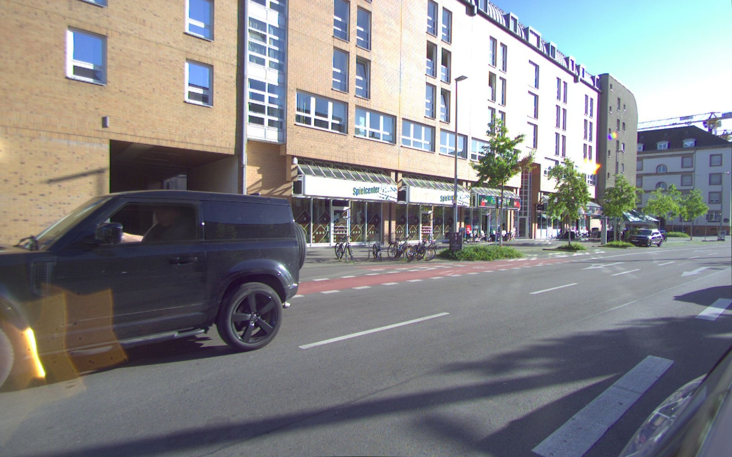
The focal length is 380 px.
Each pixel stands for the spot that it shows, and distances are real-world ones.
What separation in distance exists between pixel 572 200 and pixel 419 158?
11406 millimetres

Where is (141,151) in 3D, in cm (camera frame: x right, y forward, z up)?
(-1003, 1731, 323)

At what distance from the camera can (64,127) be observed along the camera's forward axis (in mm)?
13228

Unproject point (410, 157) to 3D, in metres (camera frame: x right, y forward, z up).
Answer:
(3.24, 24.67, 4.18)

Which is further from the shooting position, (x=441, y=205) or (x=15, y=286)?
(x=441, y=205)

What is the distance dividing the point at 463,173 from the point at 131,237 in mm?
26814

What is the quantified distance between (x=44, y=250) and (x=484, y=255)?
17.7m

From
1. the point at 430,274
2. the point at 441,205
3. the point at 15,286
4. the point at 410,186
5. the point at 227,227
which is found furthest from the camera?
the point at 441,205

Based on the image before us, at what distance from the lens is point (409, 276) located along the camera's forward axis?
1131 centimetres

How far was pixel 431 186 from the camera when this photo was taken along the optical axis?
2549 cm

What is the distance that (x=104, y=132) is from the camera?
45.8 feet

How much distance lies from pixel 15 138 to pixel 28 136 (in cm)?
32

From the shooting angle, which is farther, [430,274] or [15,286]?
[430,274]

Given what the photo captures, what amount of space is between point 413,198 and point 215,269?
20444mm

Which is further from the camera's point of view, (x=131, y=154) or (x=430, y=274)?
(x=131, y=154)

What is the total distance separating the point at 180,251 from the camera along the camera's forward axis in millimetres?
4143

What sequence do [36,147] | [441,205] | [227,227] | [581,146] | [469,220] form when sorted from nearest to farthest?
[227,227]
[36,147]
[441,205]
[469,220]
[581,146]

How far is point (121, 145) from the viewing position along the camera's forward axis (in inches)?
636

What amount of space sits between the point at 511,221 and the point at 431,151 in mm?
13377

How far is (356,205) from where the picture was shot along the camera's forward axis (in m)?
23.1

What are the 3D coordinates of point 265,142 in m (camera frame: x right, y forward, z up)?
(-4.75, 18.81, 3.92)

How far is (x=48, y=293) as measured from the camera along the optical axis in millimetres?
3325

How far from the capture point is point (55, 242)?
14.0 ft
